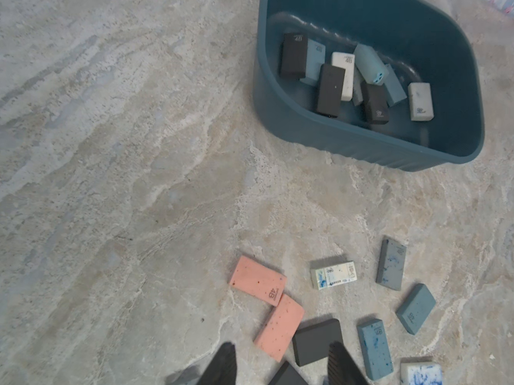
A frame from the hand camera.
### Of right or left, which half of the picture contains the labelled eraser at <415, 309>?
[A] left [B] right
B

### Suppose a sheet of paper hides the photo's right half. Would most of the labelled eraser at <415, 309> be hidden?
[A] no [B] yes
B

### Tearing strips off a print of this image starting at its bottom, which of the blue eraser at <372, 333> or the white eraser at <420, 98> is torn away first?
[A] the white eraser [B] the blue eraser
B

